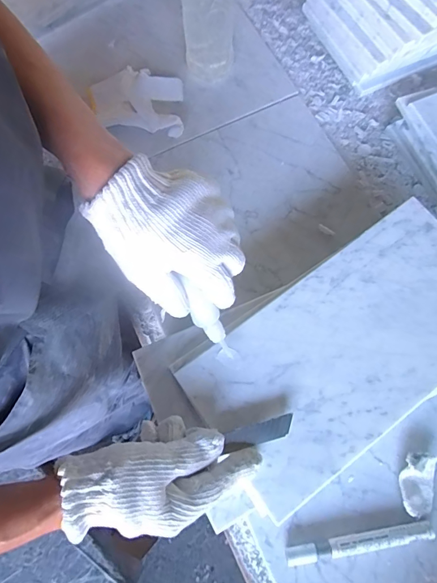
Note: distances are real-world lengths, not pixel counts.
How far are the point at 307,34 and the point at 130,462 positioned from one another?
2.026 feet

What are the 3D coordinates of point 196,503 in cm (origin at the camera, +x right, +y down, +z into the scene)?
(-1.7, 15.9, 29.2)

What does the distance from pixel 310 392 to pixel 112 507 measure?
0.612 feet

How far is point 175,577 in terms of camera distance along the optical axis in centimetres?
110.3

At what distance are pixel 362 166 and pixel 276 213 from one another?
138 mm

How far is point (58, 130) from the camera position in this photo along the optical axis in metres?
0.268

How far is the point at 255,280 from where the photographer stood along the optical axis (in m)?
0.457

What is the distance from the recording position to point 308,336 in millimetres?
361

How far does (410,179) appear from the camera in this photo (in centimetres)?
50.1

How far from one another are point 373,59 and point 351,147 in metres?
0.105

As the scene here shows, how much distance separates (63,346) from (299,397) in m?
0.213

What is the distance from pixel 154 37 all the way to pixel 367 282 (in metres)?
0.477

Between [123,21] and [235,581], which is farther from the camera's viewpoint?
[235,581]

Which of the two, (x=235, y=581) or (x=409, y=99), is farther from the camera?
(x=235, y=581)

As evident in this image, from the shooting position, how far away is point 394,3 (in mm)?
432

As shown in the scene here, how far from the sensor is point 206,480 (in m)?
0.302

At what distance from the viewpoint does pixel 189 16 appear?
451mm

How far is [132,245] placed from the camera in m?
0.277

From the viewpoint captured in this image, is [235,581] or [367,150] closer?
[367,150]

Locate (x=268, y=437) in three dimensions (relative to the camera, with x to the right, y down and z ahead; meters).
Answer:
(0.042, 0.125, 0.330)

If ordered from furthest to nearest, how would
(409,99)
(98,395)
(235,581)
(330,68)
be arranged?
(235,581)
(330,68)
(409,99)
(98,395)

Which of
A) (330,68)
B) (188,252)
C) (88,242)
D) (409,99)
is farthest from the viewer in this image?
(330,68)

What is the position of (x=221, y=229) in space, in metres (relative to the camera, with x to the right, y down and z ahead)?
(0.002, -0.048, 0.293)
